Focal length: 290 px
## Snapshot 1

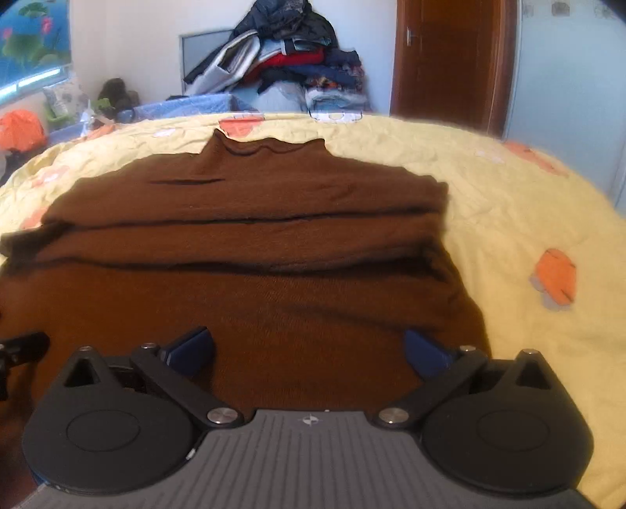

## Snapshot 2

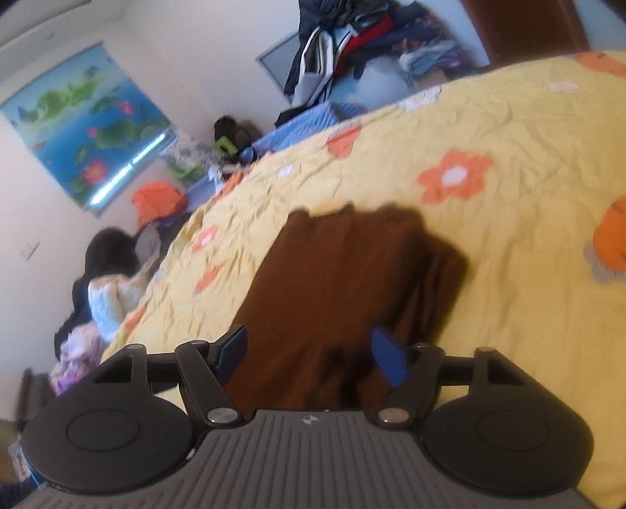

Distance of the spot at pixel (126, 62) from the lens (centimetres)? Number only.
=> 201.0
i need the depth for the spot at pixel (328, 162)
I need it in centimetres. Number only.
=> 56.8
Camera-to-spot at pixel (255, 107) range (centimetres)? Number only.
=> 266.7
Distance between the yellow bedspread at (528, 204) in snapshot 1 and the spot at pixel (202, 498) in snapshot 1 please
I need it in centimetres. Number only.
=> 39.1
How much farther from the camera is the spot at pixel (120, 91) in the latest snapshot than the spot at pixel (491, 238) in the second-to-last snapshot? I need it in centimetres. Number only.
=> 177.6
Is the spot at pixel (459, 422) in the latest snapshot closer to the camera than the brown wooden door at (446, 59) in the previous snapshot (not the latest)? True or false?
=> True.
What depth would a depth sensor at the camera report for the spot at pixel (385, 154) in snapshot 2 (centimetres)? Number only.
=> 45.5
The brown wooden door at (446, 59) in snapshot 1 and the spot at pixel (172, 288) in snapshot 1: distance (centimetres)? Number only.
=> 260.0
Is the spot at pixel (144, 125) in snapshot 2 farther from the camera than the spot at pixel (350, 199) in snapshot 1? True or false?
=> True.
